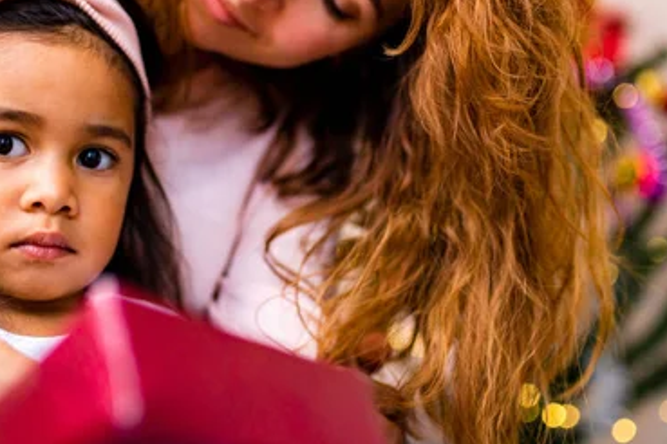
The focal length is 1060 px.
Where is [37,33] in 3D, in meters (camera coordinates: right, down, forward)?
(-0.23, -0.15, 0.82)

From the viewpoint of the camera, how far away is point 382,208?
112cm

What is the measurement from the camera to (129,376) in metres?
0.38

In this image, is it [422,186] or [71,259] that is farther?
[422,186]

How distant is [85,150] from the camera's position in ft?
2.72

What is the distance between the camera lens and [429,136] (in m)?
1.07

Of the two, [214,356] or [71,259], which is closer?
[214,356]

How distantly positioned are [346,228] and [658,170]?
120 centimetres

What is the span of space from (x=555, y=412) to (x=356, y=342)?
2.80 feet

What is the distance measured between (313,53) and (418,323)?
29 cm

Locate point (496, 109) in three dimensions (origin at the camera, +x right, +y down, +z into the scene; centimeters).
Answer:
(15, -10, 98)

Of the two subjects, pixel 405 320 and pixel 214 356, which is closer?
pixel 214 356

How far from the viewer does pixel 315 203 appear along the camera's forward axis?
3.78 ft

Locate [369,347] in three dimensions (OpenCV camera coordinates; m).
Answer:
(0.03, 0.12, 1.00)

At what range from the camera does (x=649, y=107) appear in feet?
7.31

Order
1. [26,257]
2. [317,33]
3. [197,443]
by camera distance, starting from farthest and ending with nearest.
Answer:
[317,33], [26,257], [197,443]

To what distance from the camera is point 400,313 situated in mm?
1037

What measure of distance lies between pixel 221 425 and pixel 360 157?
82 cm

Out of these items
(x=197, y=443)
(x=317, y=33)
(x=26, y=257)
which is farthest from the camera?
(x=317, y=33)

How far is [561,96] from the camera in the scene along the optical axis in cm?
102

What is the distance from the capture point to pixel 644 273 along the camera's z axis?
2.13 metres

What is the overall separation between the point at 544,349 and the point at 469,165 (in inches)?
7.5

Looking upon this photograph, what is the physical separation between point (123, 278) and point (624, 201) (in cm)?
139
